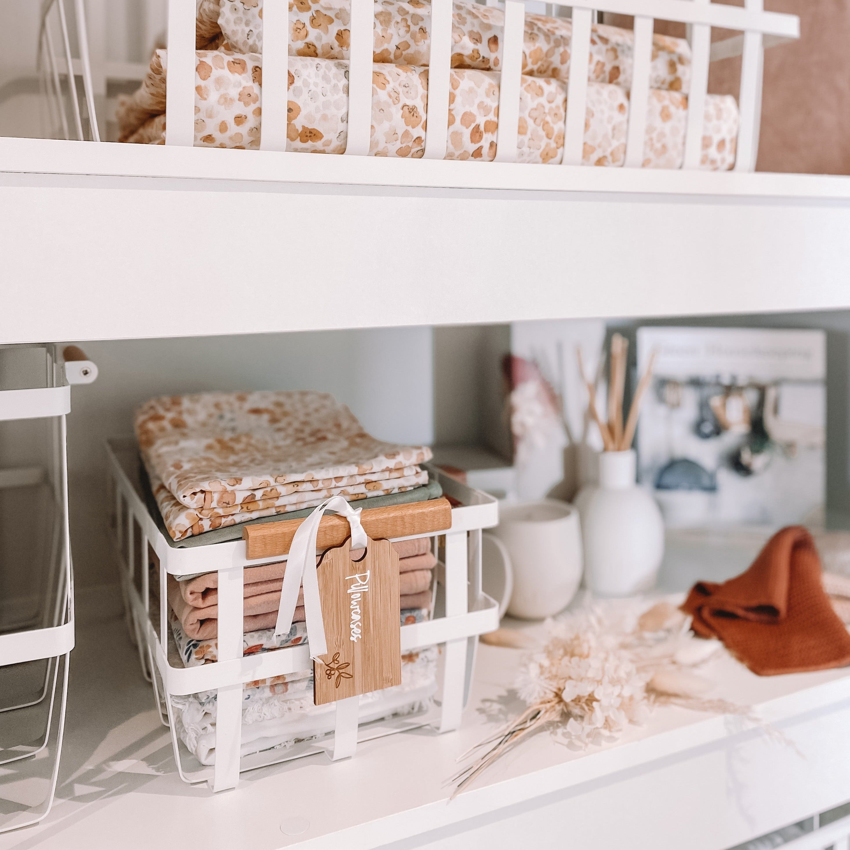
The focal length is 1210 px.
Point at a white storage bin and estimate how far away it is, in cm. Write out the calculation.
Pixel: (267, 665)
Edge pixels: (127, 614), (474, 648)
Apparent size = √((474 − 127)² + (648 − 614)²) = 349 px
Physical size ≈ 23.4 cm
Distance from the camera = focal length × physical size / apparent size = 1210 × 23.4 / 349 = 81.1 cm
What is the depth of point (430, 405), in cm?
120.0
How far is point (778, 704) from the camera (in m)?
0.876
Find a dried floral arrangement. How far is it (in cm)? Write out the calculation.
Pixel: (603, 678)
Edge pixels: (450, 780), (717, 643)
Apparent size = √((717 − 450)² + (780 − 643)²) = 300 px
Physical size ≈ 21.2 cm
Distance from the camera = focal length × physical size / apparent size = 1210 × 21.2 / 300 = 85.5 cm
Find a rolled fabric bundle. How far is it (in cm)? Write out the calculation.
Pixel: (408, 113)
Edge pixels: (127, 105), (735, 130)
Apparent size = √((735 − 127)² + (130 − 105)²) = 609 px
Physical size ≈ 37.8 cm
Distance from the camera = focal length × physical size / apparent size = 1210 × 37.8 / 609 = 75.1 cm
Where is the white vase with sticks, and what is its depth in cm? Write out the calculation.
Pixel: (619, 495)
Edge pixels: (616, 334), (621, 594)
Apparent size = √((621 − 616)² + (594 − 334)²) = 260 px
Physical size ≈ 23.7 cm
Distance from the camera = focal length × physical size / apparent size = 1210 × 23.7 / 260 = 110.3 cm
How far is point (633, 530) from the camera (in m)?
1.090
